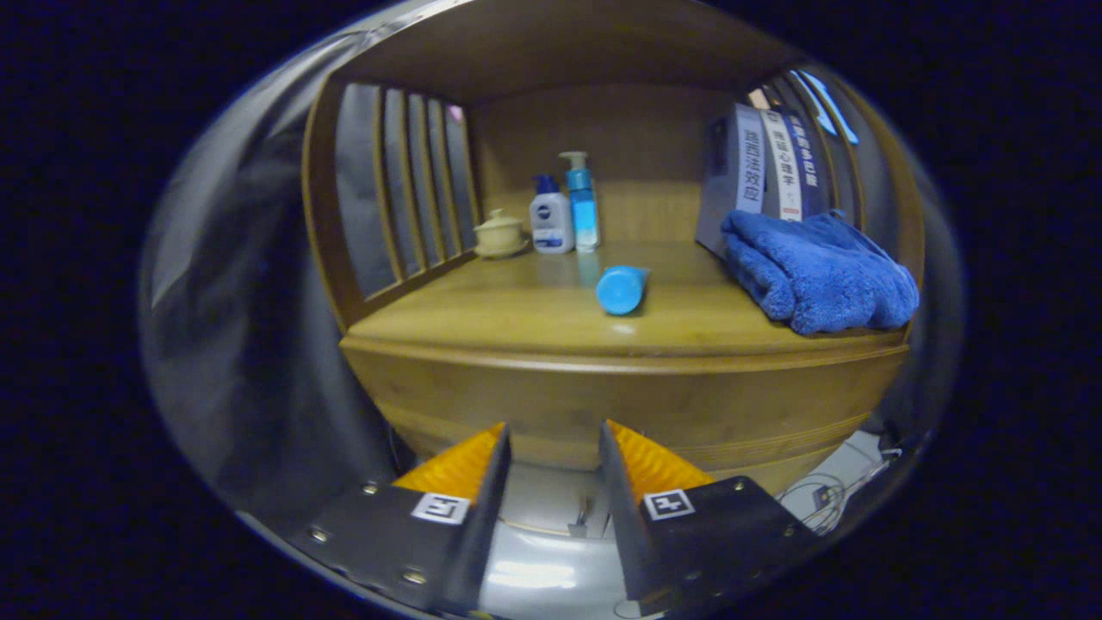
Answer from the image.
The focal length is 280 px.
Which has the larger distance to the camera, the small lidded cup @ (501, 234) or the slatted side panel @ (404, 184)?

small lidded cup

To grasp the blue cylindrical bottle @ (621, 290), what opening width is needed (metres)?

0.033

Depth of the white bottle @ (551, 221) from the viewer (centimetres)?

38.2

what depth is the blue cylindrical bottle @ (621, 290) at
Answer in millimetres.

185

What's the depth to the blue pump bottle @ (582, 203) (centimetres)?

37.3

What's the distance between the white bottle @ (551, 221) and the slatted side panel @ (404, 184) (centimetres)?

21.8

